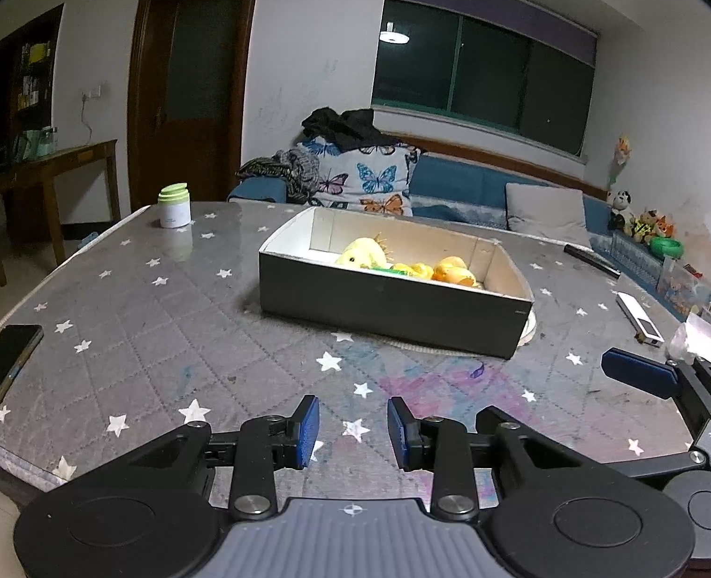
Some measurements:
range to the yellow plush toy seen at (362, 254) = 41.3 centimetres.
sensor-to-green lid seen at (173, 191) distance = 56.8 centimetres.
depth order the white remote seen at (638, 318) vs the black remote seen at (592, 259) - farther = The black remote.
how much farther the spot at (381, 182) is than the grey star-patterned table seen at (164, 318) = 143.0 centimetres.
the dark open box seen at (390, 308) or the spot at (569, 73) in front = The dark open box seen at (390, 308).
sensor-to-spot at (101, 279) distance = 40.0 centimetres.
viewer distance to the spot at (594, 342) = 39.6 centimetres.
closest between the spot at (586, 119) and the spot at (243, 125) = The spot at (243, 125).
